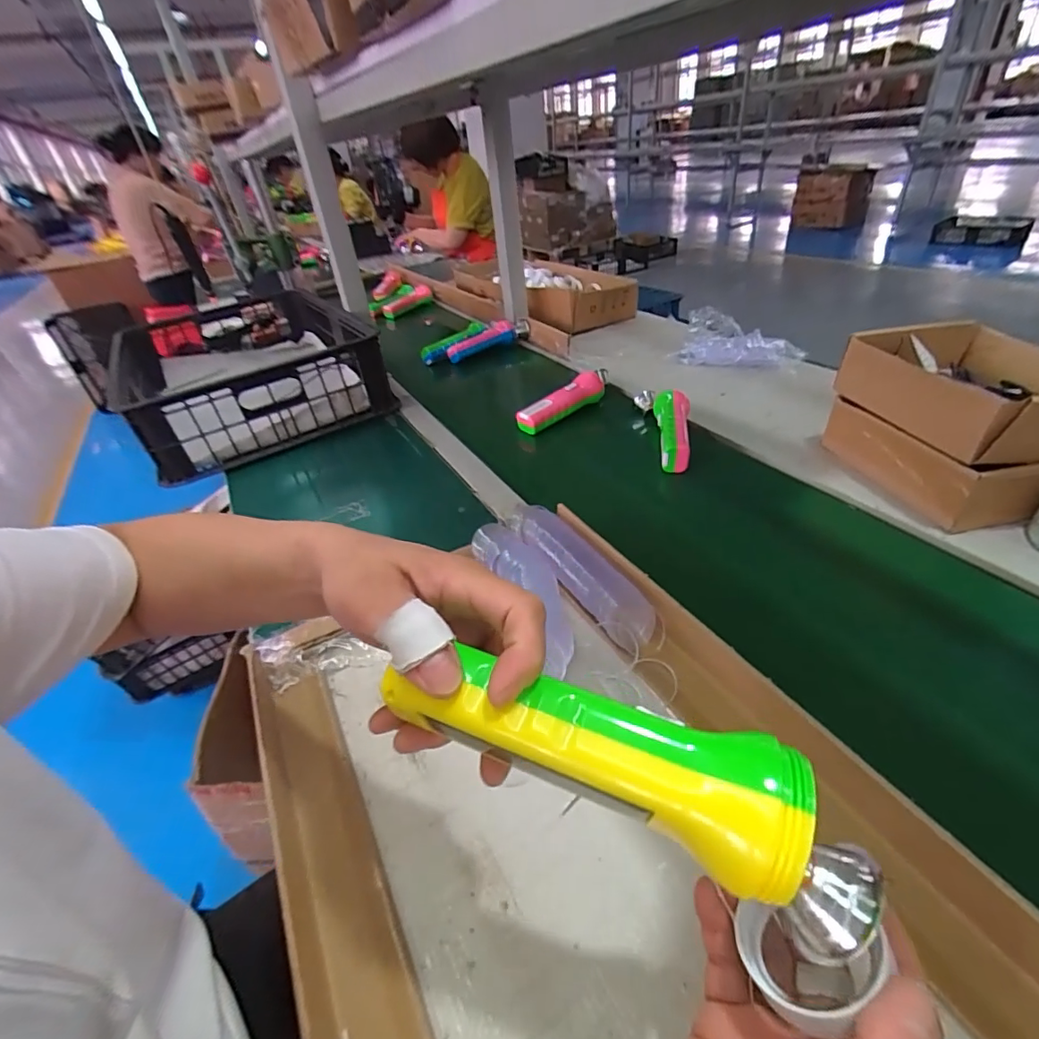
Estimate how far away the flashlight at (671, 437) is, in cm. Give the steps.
Edge pixels: (671, 390), (671, 473)
True size ≈ 11.9 cm
Size in pixels = 473 - 390 = 83 px
Focal length ≈ 510 px
Distance from the camera = focal length * true size / size in pixels = 510 * 11.9 / 83 = 73.1 cm
